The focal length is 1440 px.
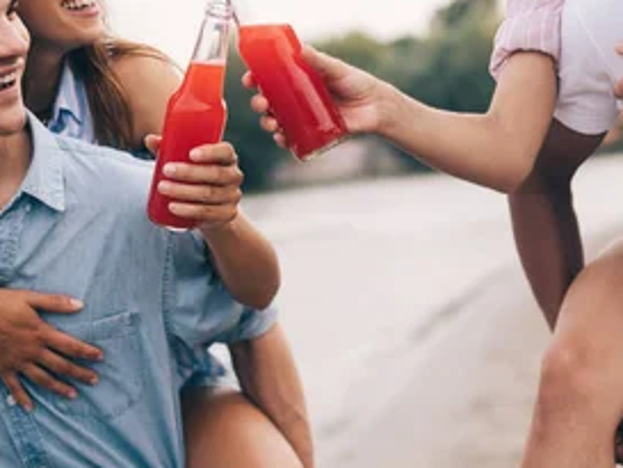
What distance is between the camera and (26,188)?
219 centimetres

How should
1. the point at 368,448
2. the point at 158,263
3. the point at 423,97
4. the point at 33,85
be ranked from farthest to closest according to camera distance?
the point at 423,97
the point at 368,448
the point at 33,85
the point at 158,263

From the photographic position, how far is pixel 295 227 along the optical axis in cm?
991

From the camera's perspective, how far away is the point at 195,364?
236cm

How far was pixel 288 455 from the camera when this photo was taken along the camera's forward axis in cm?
223

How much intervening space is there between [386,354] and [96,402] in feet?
16.3

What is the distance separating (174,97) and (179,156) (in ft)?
0.25

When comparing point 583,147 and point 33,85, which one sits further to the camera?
point 33,85

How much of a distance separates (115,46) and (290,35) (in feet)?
2.97

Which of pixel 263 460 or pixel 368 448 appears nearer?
pixel 263 460

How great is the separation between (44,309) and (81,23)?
0.65 metres

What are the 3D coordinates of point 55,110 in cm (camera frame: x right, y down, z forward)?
(-44, -22, 256)

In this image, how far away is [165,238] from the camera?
7.18 feet

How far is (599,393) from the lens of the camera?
1896mm

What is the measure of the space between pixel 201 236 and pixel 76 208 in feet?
0.63

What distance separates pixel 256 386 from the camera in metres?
2.41

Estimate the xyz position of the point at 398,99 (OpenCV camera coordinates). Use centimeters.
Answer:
(11, -18, 188)

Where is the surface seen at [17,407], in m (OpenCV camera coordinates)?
(-0.43, 0.26, 2.18)

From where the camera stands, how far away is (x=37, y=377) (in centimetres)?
213

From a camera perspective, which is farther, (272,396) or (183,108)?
(272,396)

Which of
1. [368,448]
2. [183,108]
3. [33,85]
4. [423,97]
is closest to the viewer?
[183,108]

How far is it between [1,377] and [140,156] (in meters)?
0.54

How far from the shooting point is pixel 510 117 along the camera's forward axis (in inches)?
75.7
